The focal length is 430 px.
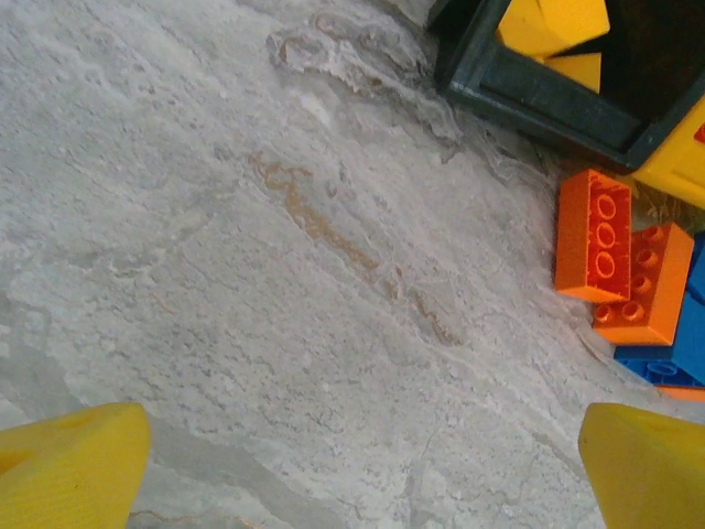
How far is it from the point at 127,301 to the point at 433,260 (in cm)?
12.9

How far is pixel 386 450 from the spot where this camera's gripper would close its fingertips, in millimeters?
96

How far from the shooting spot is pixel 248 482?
0.157 meters

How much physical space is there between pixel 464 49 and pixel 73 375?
191 millimetres

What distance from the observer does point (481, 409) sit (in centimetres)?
19.9

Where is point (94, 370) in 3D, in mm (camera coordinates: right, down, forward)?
(-90, 36, 145)

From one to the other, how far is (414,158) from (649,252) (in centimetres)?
13.4

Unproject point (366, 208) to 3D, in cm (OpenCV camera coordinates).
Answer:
(0.4, -2.5, 19.6)

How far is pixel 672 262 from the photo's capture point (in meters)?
0.221

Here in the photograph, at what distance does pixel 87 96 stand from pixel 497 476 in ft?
0.763

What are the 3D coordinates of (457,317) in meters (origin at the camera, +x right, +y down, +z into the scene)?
(0.047, 0.025, 0.203)

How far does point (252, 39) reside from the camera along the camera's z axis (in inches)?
7.47

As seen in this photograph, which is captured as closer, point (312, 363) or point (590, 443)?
point (590, 443)

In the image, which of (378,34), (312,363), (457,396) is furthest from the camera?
(378,34)

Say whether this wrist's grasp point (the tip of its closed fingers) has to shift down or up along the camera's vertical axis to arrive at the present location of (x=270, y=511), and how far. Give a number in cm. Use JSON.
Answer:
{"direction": "down", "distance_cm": 5.6}

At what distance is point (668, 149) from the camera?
0.710 feet

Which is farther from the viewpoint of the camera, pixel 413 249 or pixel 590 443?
pixel 413 249

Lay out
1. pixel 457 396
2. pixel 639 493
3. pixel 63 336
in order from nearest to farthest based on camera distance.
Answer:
pixel 639 493, pixel 63 336, pixel 457 396

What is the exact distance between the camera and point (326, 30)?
0.672 feet

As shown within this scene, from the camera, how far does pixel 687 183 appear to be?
0.231 m

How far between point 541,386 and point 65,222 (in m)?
0.218

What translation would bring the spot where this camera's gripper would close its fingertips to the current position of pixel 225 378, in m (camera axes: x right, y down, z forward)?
(-0.051, 0.007, 0.068)

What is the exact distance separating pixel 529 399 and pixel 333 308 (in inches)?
4.31

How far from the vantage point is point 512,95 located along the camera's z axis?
0.193 meters

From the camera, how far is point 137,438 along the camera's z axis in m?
0.090

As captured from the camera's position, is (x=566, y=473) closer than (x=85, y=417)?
No

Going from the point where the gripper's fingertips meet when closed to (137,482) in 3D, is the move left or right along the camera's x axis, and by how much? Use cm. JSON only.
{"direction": "left", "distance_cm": 4.8}
